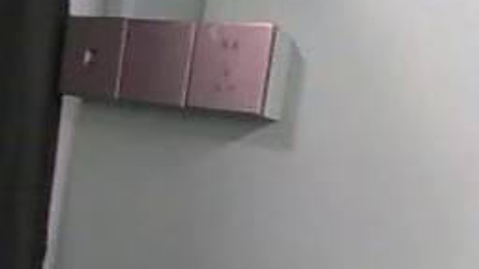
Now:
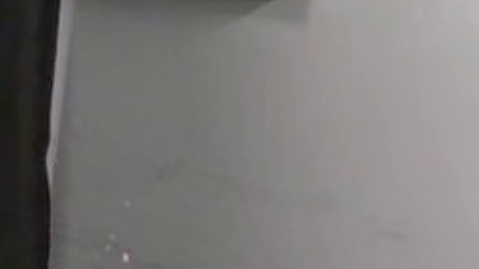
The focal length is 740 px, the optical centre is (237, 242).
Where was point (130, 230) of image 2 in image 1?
out of view
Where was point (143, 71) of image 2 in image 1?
[137, 188]
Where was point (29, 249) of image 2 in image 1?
out of view
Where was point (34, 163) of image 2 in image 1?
out of view
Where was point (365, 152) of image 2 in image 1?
out of view
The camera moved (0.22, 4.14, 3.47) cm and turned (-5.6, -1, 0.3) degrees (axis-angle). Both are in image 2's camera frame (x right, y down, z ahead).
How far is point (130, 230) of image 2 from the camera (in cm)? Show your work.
Match in image 1: out of view, so can't triangulate
Estimated depth: about 81.3 cm
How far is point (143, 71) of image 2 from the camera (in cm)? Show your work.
Match in image 1: (137, 188)
Lens distortion: small
Corrected for the turn = (137, 188) rotated by (5.6, 1, -0.3) degrees = (149, 115)
Parallax in y = 115 - 71 = 44 px
Pixels from centre = 115 - 242 = -127 px
Depth = (focal length * move down - pixels from centre * move ahead) / parallax = (740 * 4.14 - (-127) * 3.47) / 44 = (3063.6 - (-440.69)) / 44 = 3504.29 / 44 = 79.6 cm
